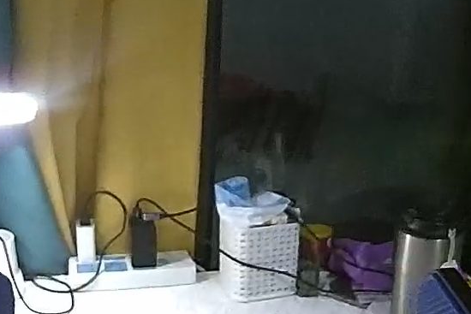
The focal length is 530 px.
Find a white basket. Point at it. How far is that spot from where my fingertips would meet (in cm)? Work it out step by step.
Where the fingertips would meet: at (219, 274), depth ≈ 12.9 cm
White basket: at (271, 246), depth ≈ 70.6 cm
Forward = object depth − fingertip depth = 70.6 − 12.9 = 57.7 cm
Right of the fingertips ≈ 7.5 cm
Down from the fingertips ≈ 12.5 cm
Distance = √(forward² + right² + down²) = √(57.7² + 7.5² + 12.5²) = 59.5 cm
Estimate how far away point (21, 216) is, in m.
0.710
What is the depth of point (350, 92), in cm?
84.4
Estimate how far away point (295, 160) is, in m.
0.847
